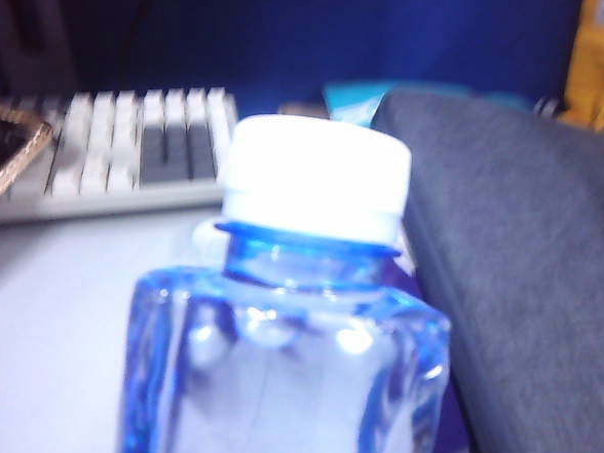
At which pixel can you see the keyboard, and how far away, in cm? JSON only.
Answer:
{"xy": [137, 148], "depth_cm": 41.7}

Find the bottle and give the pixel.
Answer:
(290, 332)

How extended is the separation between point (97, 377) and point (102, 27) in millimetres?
355

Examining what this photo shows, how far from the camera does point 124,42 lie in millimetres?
481

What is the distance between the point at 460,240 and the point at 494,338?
57 mm

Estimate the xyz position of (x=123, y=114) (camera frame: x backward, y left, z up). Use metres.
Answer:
(-0.444, 0.166, 0.105)

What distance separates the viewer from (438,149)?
302 mm

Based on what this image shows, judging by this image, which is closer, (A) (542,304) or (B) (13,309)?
(A) (542,304)

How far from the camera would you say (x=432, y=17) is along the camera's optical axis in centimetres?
49.8

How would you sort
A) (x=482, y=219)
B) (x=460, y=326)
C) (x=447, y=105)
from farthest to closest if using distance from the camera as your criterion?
(x=447, y=105) → (x=482, y=219) → (x=460, y=326)

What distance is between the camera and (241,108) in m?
0.542

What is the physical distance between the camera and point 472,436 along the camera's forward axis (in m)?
0.193

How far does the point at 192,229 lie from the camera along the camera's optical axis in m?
0.389

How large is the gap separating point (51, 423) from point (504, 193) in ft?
0.907

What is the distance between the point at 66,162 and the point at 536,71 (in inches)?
19.84

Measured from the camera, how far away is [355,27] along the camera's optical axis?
0.497 m

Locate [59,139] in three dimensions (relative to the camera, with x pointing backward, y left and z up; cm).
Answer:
(-41.8, 21.2, 7.6)

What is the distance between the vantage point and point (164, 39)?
1.587 ft

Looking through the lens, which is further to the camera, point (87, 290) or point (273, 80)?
point (273, 80)
